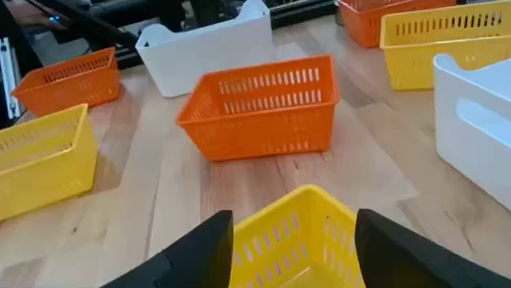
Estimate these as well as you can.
if the hand moves 0.4m straight ahead, does it still fall short of the yellow basket at (22, 168)
(Y/N)
=> N.
Give the lateral move that would center the gripper on the yellow basket at (22, 168). [meters]
=> 0.236m left.
